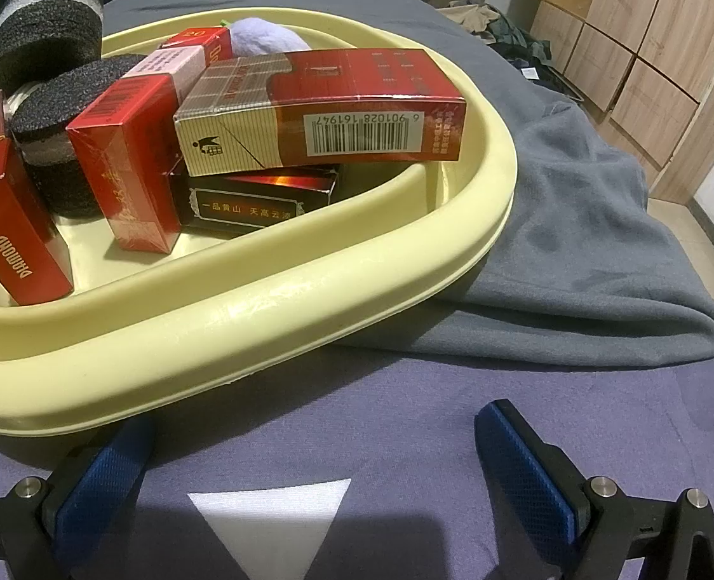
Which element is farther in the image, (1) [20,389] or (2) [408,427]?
(2) [408,427]

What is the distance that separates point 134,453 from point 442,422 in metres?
0.101

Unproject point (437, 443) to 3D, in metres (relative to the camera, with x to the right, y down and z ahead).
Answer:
(0.028, 0.052, 0.127)

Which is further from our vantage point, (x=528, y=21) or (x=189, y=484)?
(x=528, y=21)

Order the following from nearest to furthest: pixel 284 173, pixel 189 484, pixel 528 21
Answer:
pixel 189 484, pixel 284 173, pixel 528 21

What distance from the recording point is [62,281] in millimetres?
118

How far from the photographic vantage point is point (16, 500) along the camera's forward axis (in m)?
0.056

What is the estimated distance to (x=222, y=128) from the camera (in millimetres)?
117

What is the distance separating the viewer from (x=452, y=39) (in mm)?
334

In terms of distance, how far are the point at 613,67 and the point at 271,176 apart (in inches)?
76.70

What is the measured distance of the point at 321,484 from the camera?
113 millimetres

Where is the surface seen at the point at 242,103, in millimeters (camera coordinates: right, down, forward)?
(-35, -61, 115)

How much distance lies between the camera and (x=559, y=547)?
71mm

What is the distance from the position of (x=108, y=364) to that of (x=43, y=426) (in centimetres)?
2.5

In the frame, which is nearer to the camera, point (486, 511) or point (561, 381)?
point (486, 511)

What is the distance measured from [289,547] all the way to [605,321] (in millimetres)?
158

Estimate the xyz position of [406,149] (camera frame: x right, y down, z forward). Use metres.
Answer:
(0.018, -0.049, 0.132)

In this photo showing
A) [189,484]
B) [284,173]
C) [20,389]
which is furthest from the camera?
[284,173]

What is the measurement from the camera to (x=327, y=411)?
127 mm

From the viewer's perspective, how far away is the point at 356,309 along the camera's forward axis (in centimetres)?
9.3

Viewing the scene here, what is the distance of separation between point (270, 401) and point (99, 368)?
64 mm

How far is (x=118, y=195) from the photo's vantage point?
0.119 metres

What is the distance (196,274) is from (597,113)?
2009mm
